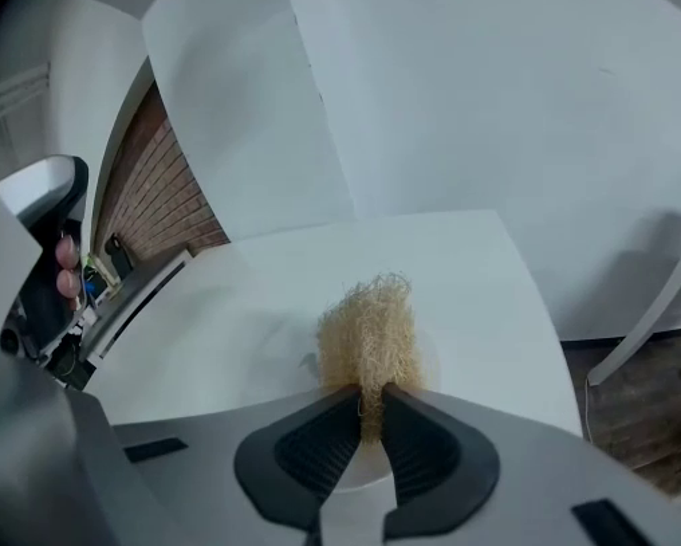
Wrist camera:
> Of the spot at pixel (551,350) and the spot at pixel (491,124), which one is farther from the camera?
the spot at pixel (491,124)
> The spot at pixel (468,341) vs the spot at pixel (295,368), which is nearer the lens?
the spot at pixel (468,341)
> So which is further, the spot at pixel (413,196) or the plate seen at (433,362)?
the spot at pixel (413,196)
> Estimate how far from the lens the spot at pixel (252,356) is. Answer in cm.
20 centimetres
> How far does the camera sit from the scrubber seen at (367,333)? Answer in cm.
11 centimetres
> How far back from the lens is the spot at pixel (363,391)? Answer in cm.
10 centimetres
